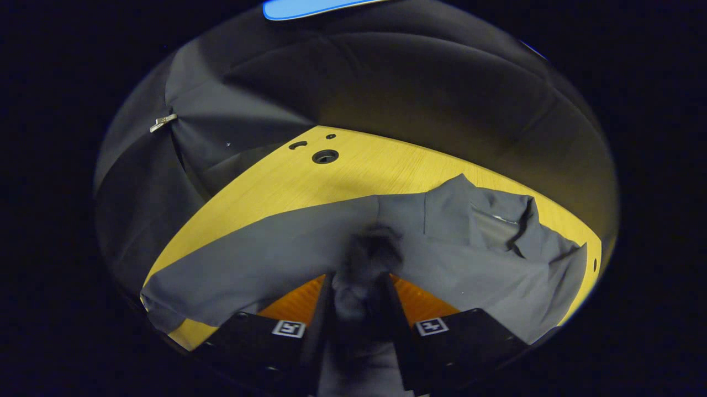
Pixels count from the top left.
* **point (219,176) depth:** 49cm.
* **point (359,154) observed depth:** 34cm.
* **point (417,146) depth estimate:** 35cm.
